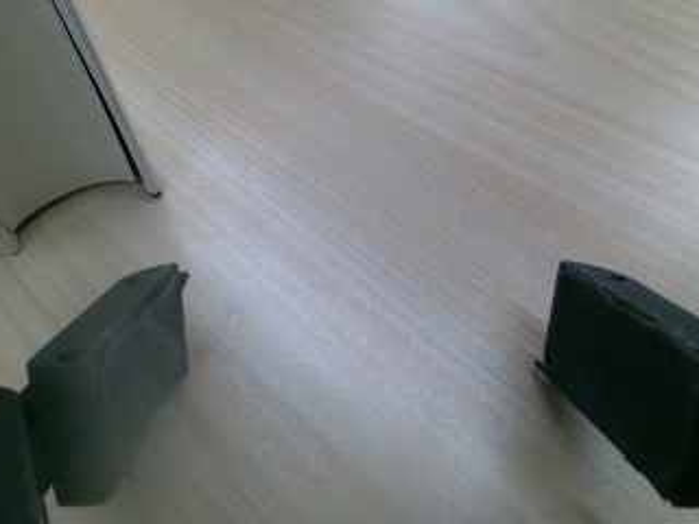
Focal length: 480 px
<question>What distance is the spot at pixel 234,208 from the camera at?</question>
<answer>about 12.1 cm</answer>
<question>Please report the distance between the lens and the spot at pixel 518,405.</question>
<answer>about 10.1 cm</answer>
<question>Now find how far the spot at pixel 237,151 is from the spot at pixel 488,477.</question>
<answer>about 10.0 cm</answer>
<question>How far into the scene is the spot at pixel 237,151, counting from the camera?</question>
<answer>about 13.1 cm</answer>
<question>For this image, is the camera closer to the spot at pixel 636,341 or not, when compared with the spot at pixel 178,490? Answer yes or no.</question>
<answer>yes</answer>
